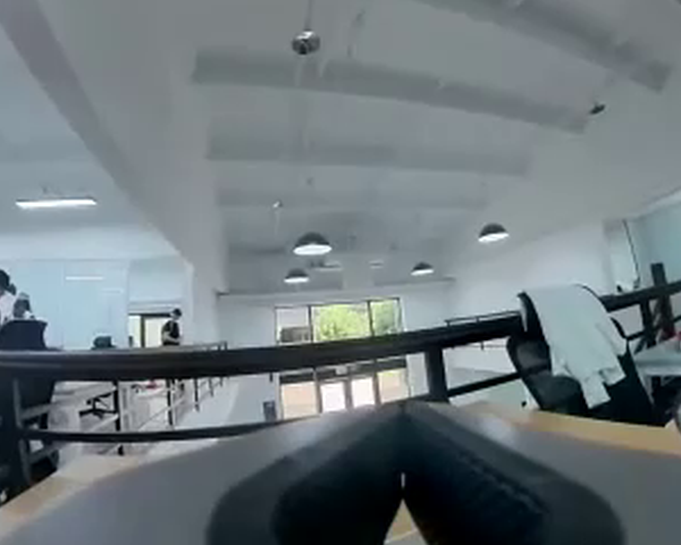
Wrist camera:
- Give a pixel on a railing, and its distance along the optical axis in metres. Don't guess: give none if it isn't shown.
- [234, 359], 0.99 metres
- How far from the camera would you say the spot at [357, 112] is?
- I'd say 3.94 metres.
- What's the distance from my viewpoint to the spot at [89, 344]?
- It's roughly 4.22 metres from the lens.
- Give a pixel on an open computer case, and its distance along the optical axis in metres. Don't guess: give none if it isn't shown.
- none
